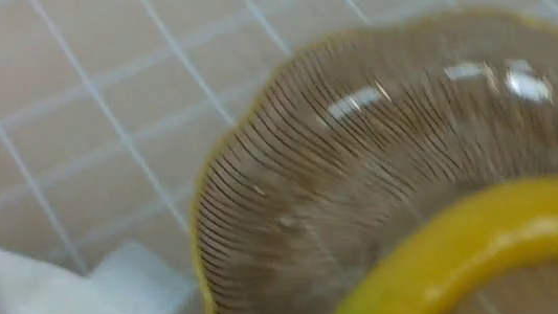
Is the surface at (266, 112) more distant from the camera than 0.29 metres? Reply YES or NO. YES
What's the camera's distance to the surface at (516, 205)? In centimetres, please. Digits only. 38
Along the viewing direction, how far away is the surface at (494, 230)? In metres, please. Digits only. 0.38
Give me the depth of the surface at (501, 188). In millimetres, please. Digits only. 389
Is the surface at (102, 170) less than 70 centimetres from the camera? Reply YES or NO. YES
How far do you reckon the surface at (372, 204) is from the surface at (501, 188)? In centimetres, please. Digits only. 8
